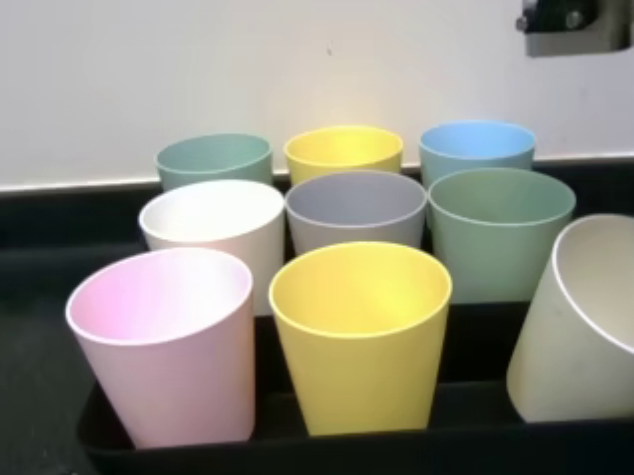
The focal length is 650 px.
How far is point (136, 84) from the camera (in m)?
0.46
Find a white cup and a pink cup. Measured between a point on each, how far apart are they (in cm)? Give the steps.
White cup: pixel (212, 220), depth ~ 36.1 cm
Pink cup: pixel (162, 340), depth ~ 24.1 cm
Offset across the image ~ 6.4 cm
Depth offset = 36.1 - 24.1 = 12.0 cm
Total distance = sqrt(offset across the image**2 + depth offset**2) = sqrt(6.4**2 + 12.0**2) = 13.6 cm
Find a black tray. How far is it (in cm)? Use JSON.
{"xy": [395, 458], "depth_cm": 27.0}
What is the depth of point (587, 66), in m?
0.46
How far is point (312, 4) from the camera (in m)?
0.44
